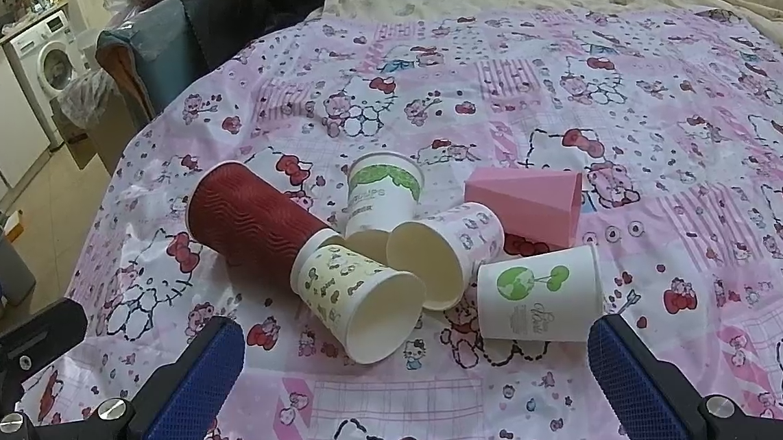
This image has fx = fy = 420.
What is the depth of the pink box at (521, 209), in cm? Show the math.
Physical span ≈ 5.6 cm
Edge pixels: (519, 235), (525, 169)
Span in the image = √((525 − 519)² + (235 − 169)²) = 66 px
Distance from the camera = focal length × physical span ÷ span in the image = 420 × 5.6 ÷ 66 = 35.6 cm
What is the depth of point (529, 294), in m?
0.257
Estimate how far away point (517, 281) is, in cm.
26.4
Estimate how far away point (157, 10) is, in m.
0.549
